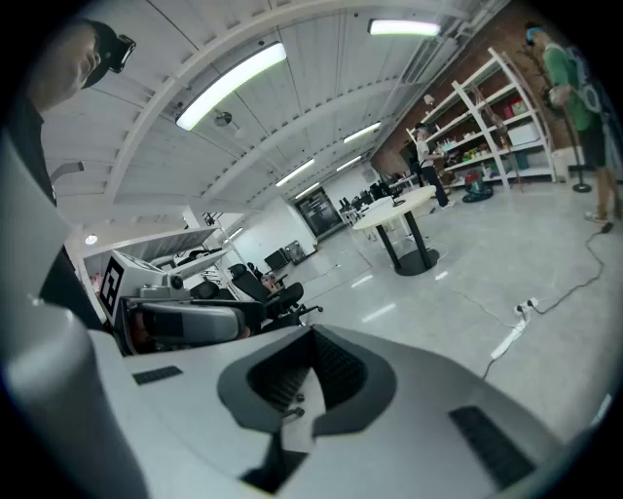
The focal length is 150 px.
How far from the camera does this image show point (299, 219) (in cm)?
550.9

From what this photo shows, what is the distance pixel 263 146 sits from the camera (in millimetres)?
2231

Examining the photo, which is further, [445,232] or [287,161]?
[287,161]

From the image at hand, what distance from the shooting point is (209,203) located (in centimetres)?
283.1

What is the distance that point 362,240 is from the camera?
3.696 meters

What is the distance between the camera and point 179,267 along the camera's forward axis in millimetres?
1240

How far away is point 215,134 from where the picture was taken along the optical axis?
145.7 centimetres

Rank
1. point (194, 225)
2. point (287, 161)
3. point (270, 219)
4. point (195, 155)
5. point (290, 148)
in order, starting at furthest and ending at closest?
point (270, 219)
point (287, 161)
point (290, 148)
point (194, 225)
point (195, 155)

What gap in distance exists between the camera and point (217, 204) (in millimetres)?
3081

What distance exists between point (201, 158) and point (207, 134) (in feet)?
1.495

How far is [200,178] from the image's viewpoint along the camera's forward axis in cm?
206.2

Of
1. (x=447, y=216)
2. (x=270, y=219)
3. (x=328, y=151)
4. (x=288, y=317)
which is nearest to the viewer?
(x=288, y=317)

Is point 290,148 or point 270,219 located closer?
point 290,148

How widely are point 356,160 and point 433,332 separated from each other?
20.366ft

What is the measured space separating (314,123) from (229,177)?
207.7 centimetres

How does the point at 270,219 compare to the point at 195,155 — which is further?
the point at 270,219

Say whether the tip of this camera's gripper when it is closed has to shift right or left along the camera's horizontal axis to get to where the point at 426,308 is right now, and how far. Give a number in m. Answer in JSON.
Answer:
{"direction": "right", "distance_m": 0.884}

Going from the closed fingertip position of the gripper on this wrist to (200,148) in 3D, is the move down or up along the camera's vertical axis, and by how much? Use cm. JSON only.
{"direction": "up", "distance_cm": 154.0}

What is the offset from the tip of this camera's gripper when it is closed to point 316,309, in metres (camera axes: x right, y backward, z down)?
(0.028, -1.854, 0.726)

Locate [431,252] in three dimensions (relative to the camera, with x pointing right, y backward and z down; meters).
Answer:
(1.374, -1.474, -0.003)

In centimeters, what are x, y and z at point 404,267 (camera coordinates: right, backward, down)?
(105.6, -158.8, 17.1)

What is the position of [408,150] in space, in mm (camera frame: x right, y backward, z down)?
(2820, -3490, -3111)

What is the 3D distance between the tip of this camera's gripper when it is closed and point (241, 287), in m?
1.627

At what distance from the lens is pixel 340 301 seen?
181.3 cm

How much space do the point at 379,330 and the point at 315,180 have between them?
18.258 ft

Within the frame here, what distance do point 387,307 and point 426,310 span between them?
1.206 ft

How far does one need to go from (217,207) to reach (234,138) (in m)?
1.817
